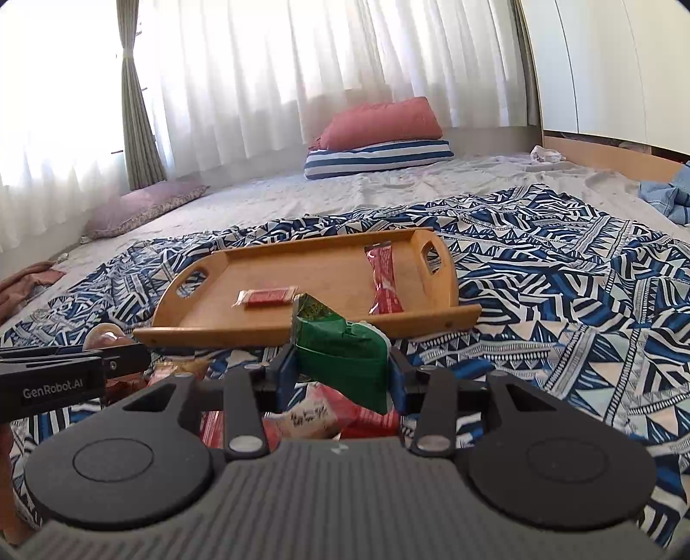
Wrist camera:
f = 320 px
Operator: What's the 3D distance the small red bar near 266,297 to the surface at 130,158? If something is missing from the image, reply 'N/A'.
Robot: 67.4 in
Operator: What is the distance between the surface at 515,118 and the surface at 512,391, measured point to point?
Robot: 74.7 in
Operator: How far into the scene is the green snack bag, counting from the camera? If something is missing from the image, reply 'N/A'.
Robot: 5.1 in
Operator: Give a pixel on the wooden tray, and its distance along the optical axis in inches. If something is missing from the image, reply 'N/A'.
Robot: 207,334, 12.2 in
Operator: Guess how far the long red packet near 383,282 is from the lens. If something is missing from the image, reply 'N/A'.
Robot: 13.5 in
